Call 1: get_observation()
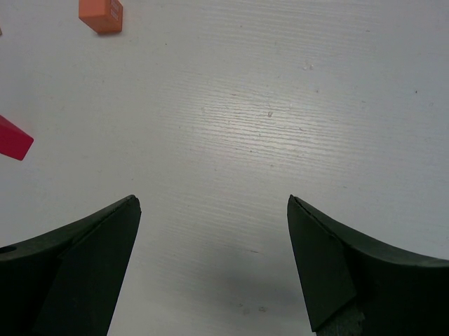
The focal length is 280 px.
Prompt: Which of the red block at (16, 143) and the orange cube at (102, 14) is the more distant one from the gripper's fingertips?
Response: red block

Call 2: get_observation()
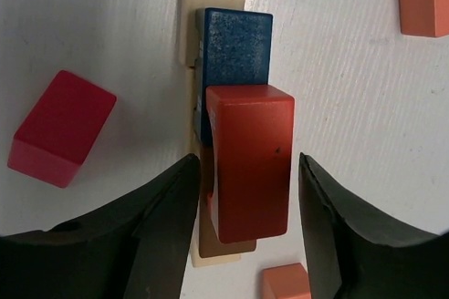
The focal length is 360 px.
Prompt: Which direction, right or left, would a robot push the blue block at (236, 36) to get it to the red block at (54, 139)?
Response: left

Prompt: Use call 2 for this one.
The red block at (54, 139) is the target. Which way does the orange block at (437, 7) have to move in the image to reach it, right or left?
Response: left

